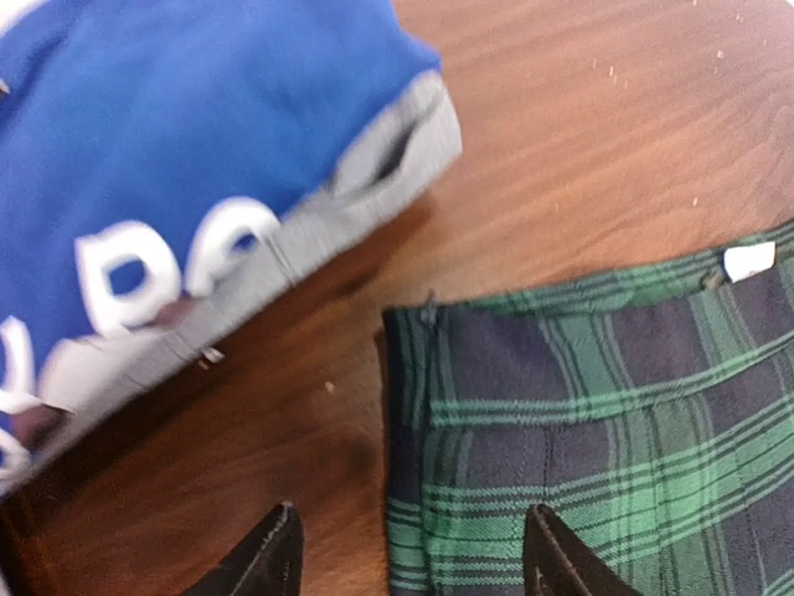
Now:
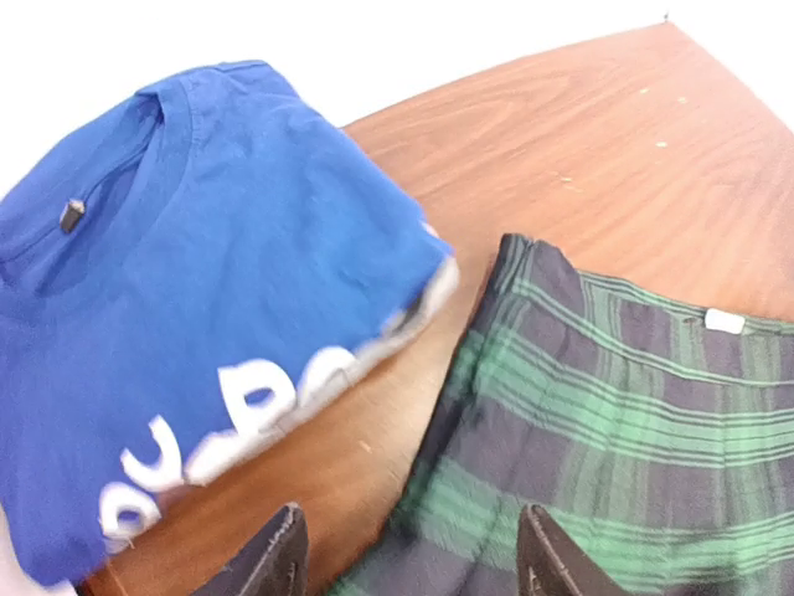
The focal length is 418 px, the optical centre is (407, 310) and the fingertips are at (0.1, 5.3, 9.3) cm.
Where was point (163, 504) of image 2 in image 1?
[21, 432]
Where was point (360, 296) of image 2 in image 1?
[287, 119]
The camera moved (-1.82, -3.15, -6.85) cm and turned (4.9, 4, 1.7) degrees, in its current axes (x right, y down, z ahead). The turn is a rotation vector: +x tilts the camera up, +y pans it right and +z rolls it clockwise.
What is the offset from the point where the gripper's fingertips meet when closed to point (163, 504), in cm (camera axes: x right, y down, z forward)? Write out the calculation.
Match in image 1: (21, 432)
Lens distortion: too large to triangulate
Depth by eye ≈ 14.4 cm
Right of the camera ≈ -10.4 cm
Down from the camera ≈ 8.2 cm
Offset = (right, down, depth) - fingertips = (-10.4, 8.2, 14.4) - (0.1, 5.3, 9.3) = (-10.5, 2.9, 5.1) cm
Between the fingers? no
